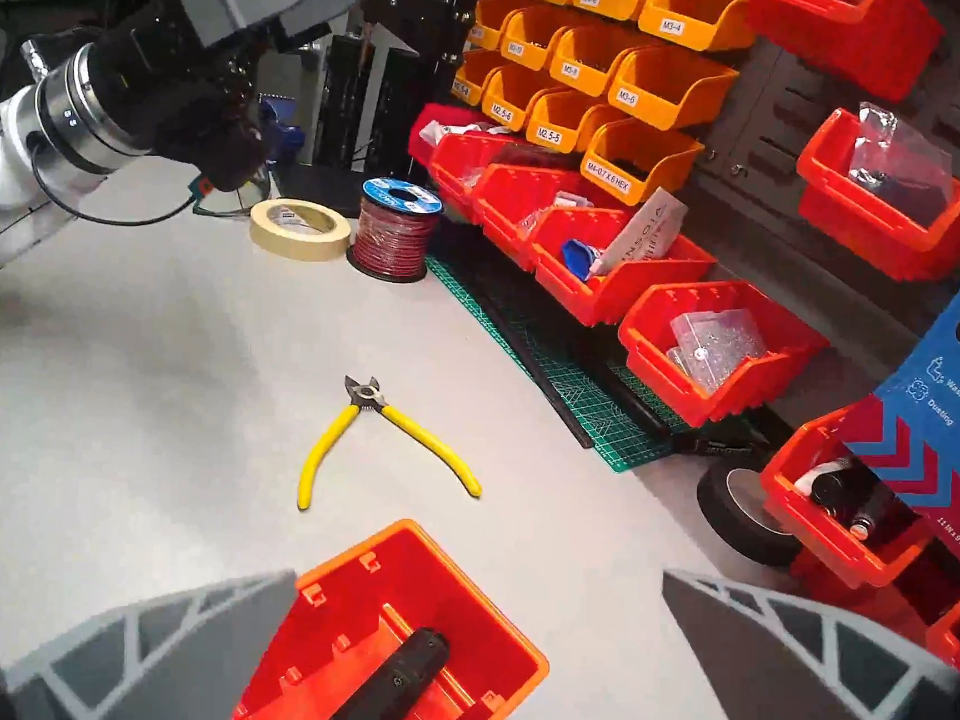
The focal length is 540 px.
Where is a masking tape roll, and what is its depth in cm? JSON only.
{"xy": [290, 228], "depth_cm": 61.3}
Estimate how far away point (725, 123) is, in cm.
50.7
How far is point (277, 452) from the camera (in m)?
0.381
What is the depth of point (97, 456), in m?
0.331
